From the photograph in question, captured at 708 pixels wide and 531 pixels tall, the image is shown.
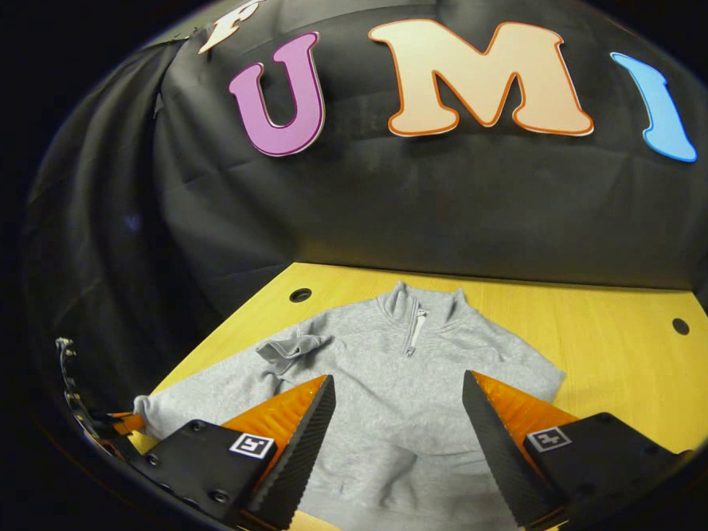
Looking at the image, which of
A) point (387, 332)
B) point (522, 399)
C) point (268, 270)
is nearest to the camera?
point (522, 399)

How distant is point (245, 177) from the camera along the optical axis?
565 millimetres

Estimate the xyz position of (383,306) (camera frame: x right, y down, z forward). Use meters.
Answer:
(0.053, 0.085, 0.462)

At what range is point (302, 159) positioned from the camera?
19.40 inches

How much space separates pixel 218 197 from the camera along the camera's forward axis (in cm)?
60.6

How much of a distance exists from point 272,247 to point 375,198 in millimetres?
339

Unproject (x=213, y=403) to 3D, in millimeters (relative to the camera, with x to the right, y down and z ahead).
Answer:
(-251, 252, 322)

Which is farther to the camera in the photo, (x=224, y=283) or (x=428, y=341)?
(x=224, y=283)

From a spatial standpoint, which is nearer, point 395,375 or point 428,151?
point 395,375

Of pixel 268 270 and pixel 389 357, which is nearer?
pixel 389 357

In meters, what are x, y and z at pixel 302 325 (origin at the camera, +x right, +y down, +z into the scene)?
(-0.094, 0.118, 0.436)

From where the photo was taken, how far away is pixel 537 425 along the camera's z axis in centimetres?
6.2

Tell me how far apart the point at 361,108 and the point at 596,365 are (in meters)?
0.629

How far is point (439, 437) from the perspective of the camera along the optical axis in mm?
212

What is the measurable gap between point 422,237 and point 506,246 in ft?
0.556

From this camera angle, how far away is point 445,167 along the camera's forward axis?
1.297 ft

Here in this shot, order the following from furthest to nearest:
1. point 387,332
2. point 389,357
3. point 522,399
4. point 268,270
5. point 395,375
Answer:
point 268,270
point 387,332
point 389,357
point 395,375
point 522,399

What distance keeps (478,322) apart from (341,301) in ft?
0.953

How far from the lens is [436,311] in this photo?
407mm

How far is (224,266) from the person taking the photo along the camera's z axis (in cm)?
73.8

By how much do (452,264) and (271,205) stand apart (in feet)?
1.473

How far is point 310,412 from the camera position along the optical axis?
0.100 m

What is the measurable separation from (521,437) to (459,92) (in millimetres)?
482
